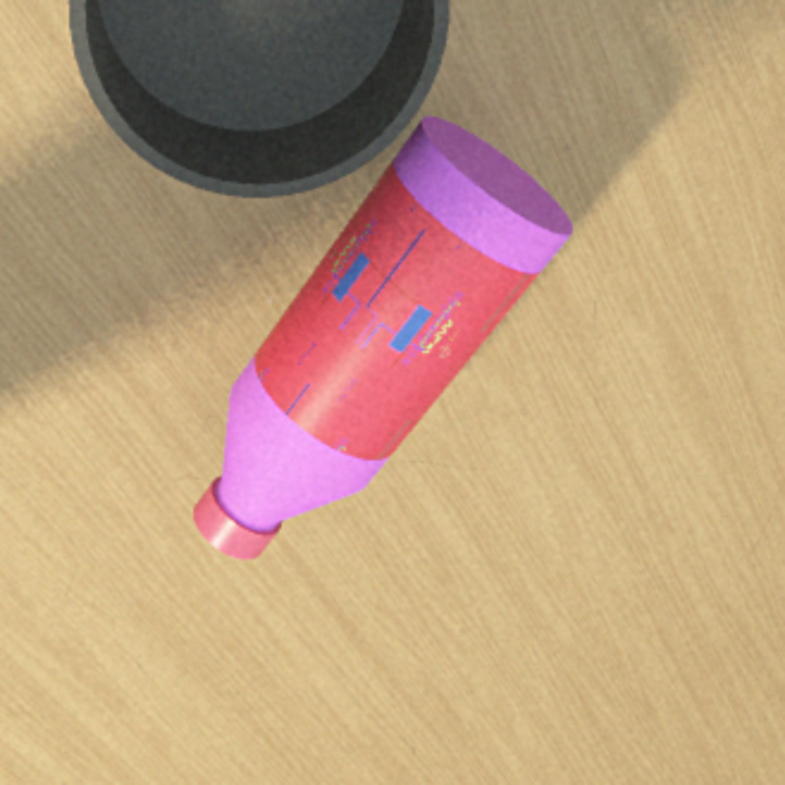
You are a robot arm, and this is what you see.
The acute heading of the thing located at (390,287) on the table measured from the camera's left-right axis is 55°.
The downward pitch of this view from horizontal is 54°.
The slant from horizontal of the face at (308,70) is 0°.
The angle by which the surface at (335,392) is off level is 25°.
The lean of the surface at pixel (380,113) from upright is 2°.
